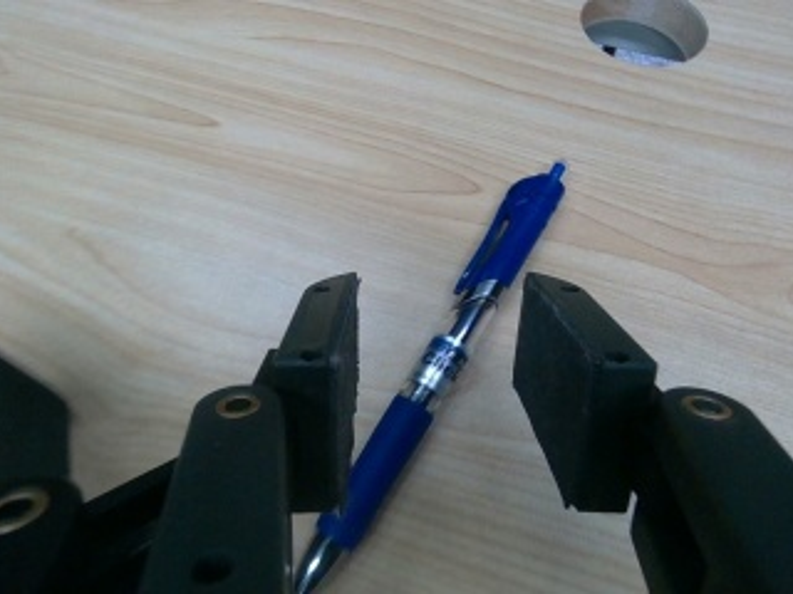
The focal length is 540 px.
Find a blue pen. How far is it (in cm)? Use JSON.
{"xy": [534, 194], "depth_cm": 16.9}
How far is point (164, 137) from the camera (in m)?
0.194
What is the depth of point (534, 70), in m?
0.206
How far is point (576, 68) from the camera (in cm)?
20.6
